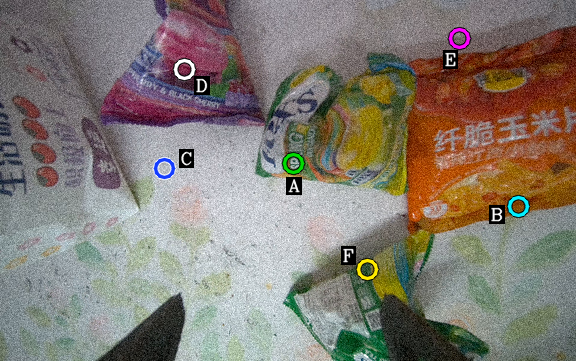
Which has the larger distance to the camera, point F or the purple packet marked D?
point F
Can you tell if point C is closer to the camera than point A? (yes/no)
no
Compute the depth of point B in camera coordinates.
15.8 cm
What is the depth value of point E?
17.7 cm
